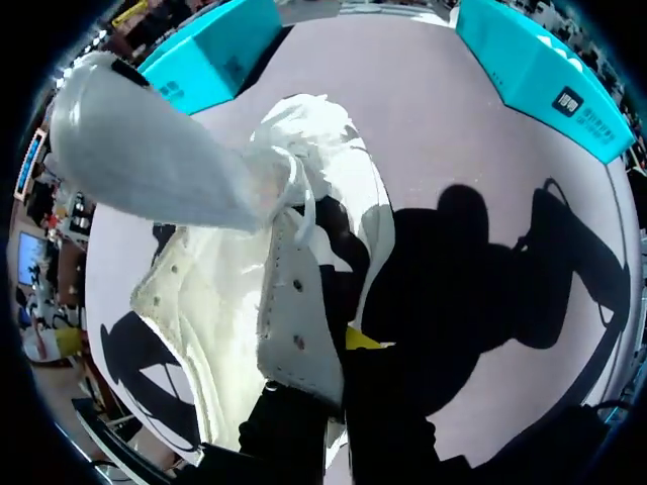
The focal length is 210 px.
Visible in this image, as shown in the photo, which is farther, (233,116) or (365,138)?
(233,116)

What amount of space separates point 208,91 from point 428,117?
31.8cm

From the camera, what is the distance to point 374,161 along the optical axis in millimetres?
193

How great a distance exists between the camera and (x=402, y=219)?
180 mm

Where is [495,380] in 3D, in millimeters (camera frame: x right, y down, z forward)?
(158, 132, 137)

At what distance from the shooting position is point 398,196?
0.184 m

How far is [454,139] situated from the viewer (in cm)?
18.6

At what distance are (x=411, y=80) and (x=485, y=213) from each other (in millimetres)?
201

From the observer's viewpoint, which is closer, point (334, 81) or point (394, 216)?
point (394, 216)

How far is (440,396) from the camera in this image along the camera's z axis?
0.145 metres

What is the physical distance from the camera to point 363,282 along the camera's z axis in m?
0.172

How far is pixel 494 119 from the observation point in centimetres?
18.3

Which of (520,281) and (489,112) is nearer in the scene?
(520,281)

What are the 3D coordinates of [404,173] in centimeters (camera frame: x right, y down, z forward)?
(6.4, -7.1, 18.7)

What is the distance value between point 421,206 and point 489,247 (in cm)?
7.8

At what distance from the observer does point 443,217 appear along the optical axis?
0.175 meters

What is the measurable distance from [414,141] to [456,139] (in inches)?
2.01

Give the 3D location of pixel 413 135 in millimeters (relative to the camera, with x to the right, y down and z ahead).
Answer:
(81, -119, 193)

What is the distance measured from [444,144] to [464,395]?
0.837ft

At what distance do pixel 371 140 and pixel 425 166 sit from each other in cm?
6.0

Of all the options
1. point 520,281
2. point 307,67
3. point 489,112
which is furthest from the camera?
point 307,67

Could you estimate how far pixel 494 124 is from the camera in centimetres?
18.2

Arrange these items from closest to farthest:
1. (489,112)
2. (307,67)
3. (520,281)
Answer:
(520,281) < (489,112) < (307,67)
